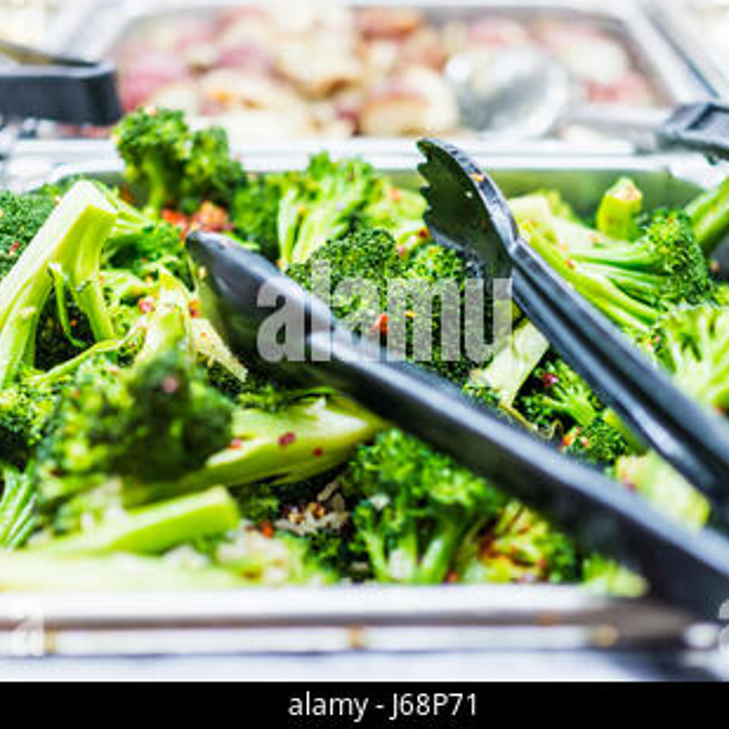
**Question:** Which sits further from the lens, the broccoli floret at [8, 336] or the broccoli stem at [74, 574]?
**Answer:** broccoli floret

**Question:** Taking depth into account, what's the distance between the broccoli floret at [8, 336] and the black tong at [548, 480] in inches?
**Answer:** 6.9

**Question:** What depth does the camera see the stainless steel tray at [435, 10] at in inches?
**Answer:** 26.2

